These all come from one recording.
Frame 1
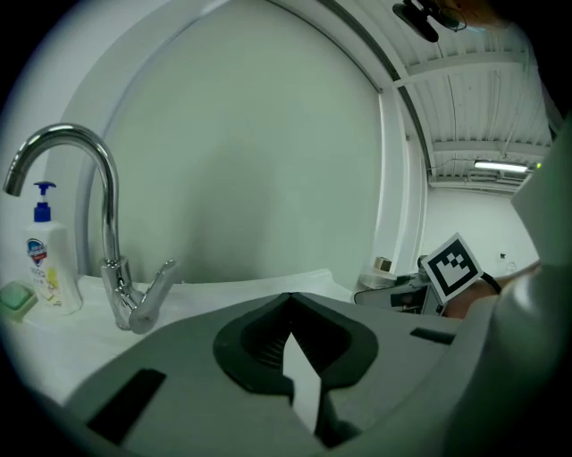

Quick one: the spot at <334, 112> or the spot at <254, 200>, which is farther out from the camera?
spot at <334, 112>
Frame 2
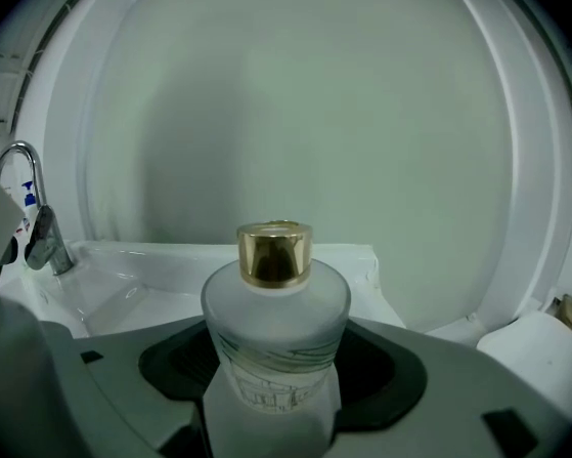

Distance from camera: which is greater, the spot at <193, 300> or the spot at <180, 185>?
spot at <180, 185>
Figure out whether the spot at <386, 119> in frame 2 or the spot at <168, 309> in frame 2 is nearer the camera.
spot at <168, 309> in frame 2
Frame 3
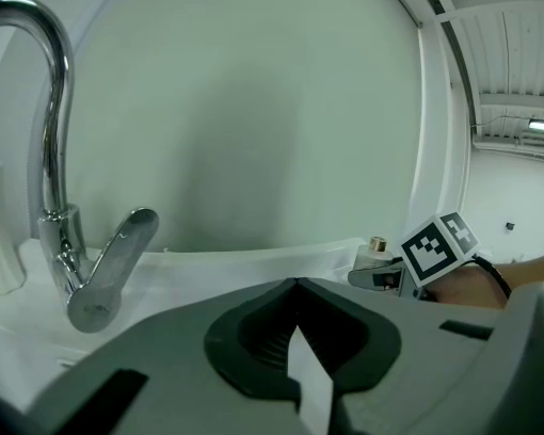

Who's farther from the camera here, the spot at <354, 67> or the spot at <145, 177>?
spot at <354, 67>
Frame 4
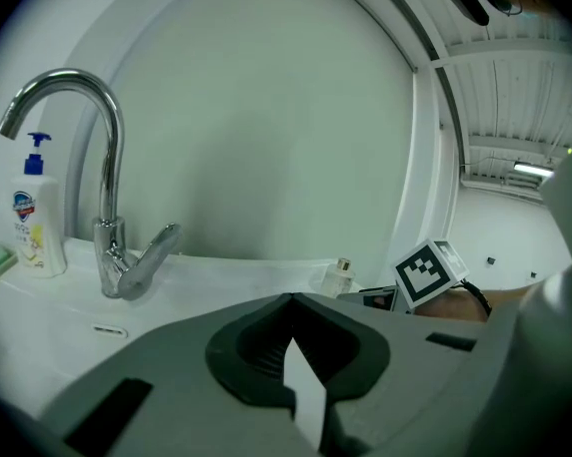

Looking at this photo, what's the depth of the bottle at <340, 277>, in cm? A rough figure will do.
32
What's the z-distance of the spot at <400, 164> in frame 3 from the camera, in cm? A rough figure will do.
66
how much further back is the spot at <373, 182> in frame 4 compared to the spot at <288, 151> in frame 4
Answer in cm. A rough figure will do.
27
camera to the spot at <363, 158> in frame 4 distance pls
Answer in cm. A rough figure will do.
61
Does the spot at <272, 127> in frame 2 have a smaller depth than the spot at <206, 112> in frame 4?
Yes.
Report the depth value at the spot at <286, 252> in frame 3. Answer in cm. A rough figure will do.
28
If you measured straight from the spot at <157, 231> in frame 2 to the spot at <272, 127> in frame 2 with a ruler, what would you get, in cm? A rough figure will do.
33
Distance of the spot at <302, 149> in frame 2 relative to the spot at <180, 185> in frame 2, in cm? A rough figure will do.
24
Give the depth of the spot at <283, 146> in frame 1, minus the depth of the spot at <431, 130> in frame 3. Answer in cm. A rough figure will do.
-24
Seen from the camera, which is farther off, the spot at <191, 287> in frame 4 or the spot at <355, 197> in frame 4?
spot at <355, 197> in frame 4
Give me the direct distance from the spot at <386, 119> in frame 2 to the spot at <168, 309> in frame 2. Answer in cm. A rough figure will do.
44
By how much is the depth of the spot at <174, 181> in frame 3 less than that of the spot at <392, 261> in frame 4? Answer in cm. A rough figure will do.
70
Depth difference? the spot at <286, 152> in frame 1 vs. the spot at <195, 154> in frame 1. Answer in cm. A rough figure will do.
15
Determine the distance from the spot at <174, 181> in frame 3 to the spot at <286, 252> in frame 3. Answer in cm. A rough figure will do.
25
